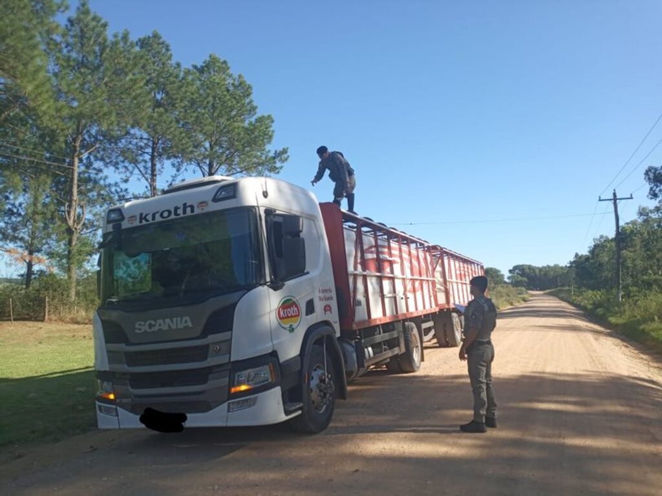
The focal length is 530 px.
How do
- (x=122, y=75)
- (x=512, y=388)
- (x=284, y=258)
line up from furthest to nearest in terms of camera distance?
(x=122, y=75), (x=512, y=388), (x=284, y=258)

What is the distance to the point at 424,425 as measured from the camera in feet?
21.8

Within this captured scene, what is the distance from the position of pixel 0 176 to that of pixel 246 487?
25.1 metres

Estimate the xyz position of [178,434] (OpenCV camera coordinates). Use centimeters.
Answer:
(-195, 238, 675)

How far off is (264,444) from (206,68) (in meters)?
33.0

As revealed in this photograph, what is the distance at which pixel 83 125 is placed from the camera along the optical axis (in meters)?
28.9

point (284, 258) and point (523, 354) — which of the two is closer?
point (284, 258)

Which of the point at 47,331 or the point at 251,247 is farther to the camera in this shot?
the point at 47,331

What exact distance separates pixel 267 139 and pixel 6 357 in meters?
22.3

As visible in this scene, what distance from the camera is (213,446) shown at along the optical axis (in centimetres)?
612

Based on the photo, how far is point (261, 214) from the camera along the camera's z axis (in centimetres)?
588

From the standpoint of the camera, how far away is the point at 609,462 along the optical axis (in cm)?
523

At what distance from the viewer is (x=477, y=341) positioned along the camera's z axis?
250 inches

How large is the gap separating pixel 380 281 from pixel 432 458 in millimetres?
4177

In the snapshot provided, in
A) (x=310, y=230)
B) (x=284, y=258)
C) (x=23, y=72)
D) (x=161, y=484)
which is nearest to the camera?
(x=161, y=484)

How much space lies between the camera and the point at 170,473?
17.1ft

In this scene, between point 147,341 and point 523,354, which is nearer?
point 147,341

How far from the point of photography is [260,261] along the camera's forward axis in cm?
568

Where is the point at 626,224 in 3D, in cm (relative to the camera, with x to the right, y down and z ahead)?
(2856, -228, 5112)

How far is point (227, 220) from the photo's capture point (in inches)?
230

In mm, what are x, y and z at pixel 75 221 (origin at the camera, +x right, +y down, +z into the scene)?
(-15561, -1593, 32219)

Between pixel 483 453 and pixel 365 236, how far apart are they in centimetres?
428

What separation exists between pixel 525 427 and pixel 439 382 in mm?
3115
